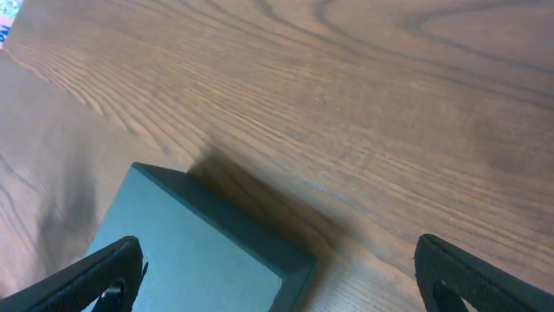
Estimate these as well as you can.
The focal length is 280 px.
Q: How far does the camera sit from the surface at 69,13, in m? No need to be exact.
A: 0.59 metres
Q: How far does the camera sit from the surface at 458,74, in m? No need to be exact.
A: 0.26 metres
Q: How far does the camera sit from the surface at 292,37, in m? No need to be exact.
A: 0.34 metres
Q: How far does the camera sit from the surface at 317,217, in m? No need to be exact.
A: 0.29 metres
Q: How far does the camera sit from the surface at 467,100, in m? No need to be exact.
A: 0.25 metres
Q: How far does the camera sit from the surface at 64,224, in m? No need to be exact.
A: 0.46 metres
